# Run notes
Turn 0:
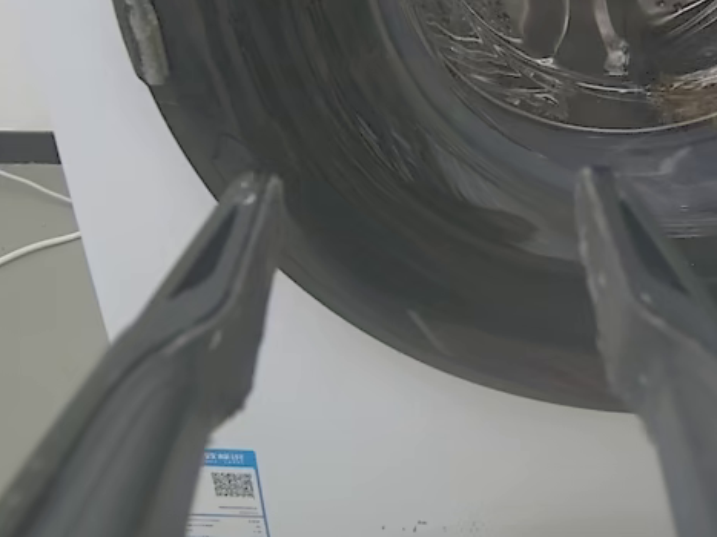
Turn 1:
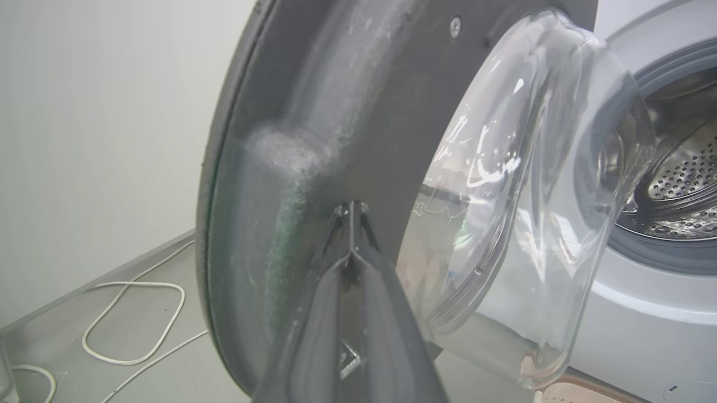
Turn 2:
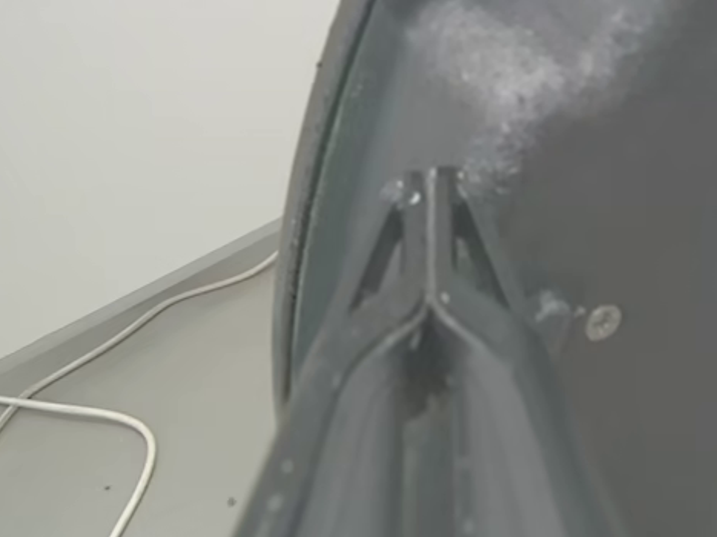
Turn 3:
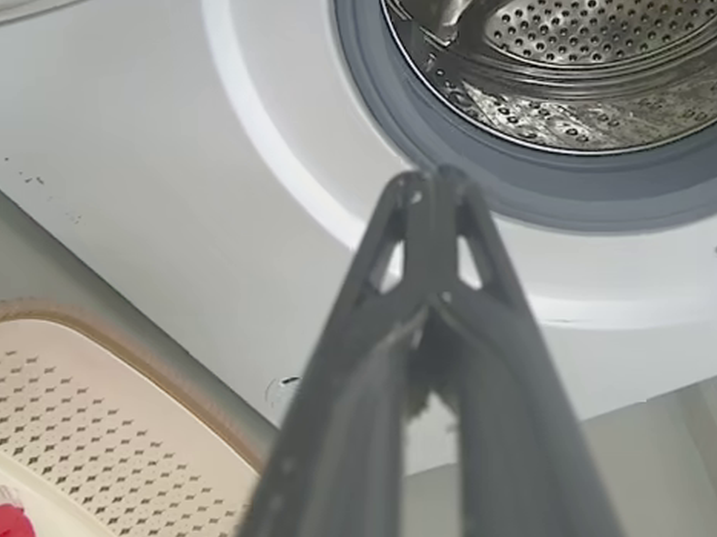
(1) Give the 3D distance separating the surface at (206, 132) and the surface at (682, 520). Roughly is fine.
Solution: 1349 mm
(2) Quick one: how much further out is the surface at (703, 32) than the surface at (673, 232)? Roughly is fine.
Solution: 253 mm
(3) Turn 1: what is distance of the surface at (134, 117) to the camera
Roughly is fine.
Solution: 708 mm
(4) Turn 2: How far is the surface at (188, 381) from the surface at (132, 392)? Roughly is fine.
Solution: 70 mm
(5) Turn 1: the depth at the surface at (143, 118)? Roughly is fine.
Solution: 721 mm
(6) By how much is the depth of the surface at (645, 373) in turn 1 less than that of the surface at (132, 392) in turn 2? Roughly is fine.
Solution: 509 mm
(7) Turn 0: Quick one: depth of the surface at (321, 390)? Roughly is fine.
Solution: 476 mm
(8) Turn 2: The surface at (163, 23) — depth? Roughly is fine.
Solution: 822 mm
